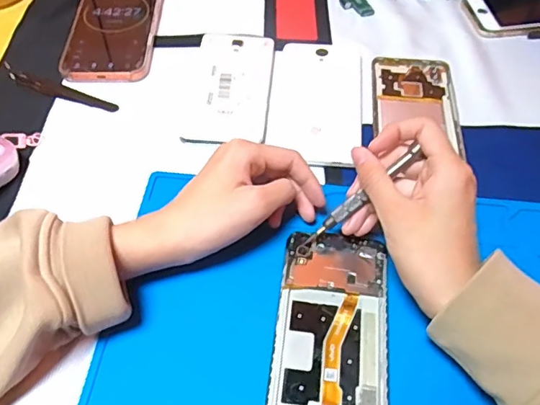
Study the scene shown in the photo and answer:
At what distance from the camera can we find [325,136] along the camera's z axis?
42.7 centimetres

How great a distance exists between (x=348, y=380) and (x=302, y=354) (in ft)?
0.10

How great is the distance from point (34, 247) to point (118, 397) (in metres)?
0.10

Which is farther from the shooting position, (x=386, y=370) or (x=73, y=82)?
(x=73, y=82)

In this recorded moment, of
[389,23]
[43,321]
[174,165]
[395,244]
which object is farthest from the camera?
[389,23]

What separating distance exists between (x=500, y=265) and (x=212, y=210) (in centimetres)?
17.4

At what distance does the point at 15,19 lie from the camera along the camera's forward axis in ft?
1.76

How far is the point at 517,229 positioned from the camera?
375 mm

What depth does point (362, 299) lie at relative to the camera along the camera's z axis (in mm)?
338

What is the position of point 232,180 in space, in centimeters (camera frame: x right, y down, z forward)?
(-2.4, -1.4, 33.0)

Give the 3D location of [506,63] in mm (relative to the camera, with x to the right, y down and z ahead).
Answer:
(231, -135, 494)

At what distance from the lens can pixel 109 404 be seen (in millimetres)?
303

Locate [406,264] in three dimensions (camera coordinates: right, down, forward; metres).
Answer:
(0.080, 0.036, 0.298)

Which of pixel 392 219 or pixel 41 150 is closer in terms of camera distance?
pixel 392 219

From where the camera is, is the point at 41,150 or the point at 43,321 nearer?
the point at 43,321

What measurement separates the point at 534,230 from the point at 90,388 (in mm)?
324

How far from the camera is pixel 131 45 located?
0.49 metres

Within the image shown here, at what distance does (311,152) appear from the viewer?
1.374ft

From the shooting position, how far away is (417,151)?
1.069ft

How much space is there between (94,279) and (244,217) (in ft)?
0.32

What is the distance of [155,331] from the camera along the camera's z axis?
13.00 inches

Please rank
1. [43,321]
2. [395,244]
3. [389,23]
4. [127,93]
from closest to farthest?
[43,321] < [395,244] < [127,93] < [389,23]

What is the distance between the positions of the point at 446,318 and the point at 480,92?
26.6 centimetres
